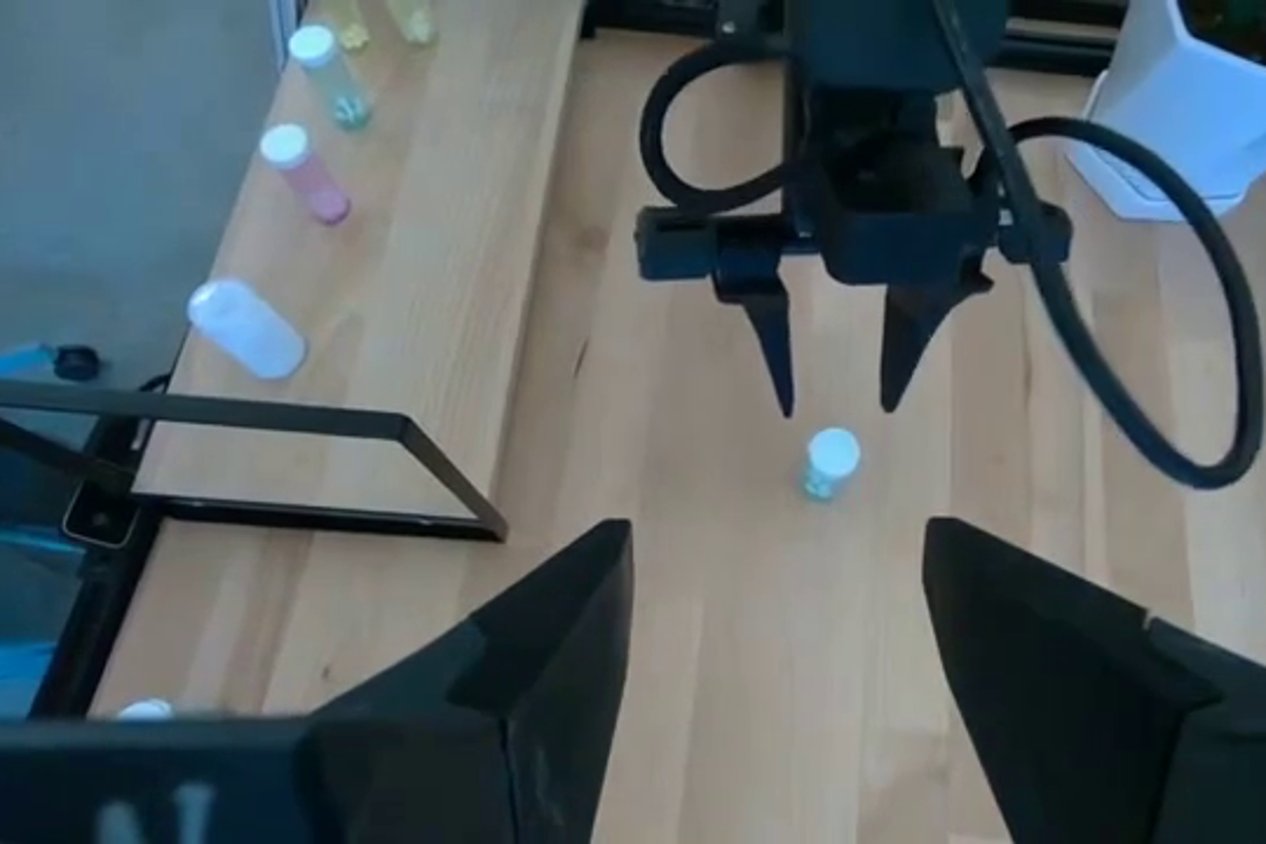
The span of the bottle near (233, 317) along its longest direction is 7 cm.
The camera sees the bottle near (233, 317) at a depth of 39 cm.
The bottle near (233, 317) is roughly 3 cm across.
